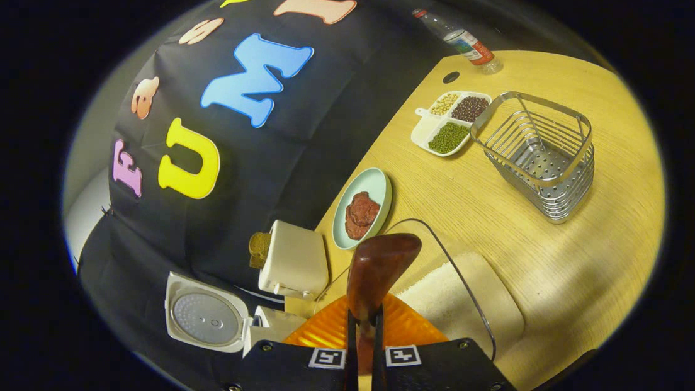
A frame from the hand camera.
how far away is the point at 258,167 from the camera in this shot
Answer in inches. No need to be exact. It's roughly 26 in from the lens.
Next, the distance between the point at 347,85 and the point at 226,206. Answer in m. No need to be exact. Approximately 0.67 m.
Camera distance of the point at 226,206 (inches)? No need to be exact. 28 in from the camera.
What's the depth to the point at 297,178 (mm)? The depth is 691 mm.
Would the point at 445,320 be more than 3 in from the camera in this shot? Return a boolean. True
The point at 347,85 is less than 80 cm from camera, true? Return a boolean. True
